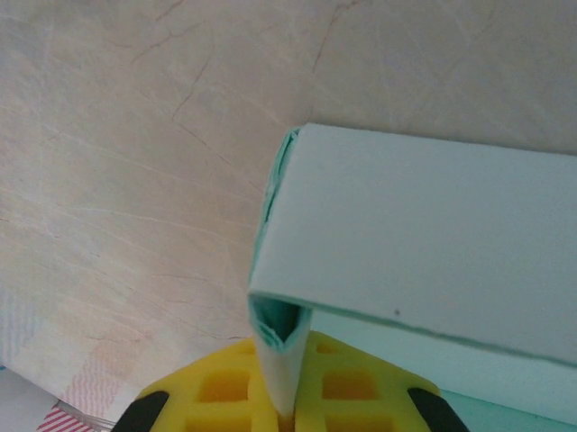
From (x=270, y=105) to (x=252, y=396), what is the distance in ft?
0.175

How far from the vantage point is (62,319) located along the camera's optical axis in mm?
198

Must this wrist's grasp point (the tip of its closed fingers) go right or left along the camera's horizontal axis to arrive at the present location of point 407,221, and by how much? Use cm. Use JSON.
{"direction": "right", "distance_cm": 1.8}

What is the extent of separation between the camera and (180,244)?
11.0 centimetres

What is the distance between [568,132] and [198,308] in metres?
0.123

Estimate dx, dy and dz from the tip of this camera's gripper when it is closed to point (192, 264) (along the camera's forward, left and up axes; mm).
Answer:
(23, 31, 20)

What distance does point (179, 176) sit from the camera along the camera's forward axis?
0.089 meters

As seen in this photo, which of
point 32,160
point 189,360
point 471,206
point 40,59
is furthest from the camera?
point 189,360

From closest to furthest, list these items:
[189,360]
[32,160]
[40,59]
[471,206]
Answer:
[471,206] → [40,59] → [32,160] → [189,360]

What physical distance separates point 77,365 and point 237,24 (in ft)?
0.974

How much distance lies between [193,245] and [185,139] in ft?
0.129

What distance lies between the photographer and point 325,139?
2.52 inches

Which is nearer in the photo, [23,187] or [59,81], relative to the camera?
[59,81]

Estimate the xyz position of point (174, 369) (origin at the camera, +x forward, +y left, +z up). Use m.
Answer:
(0.201, 0.062, -0.087)

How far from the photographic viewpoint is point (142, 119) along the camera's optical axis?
0.260 feet

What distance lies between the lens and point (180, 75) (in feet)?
0.226

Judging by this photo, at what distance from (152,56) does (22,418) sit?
0.546 metres

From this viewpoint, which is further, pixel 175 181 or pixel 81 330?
pixel 81 330

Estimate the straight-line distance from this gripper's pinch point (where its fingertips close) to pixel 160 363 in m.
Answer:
0.137

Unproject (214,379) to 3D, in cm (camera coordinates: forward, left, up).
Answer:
(7.0, 1.4, -3.2)

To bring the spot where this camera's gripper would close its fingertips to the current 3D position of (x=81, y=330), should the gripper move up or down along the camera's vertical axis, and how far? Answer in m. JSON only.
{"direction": "down", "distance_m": 0.031}

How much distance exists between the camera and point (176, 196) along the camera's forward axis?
95 mm

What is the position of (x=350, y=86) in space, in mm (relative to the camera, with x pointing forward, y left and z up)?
(61, -12, 23)

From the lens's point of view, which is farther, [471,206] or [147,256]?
[147,256]

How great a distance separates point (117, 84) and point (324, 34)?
0.150ft

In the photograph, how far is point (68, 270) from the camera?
0.489ft

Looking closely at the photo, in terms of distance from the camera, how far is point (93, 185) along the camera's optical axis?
10.2 centimetres
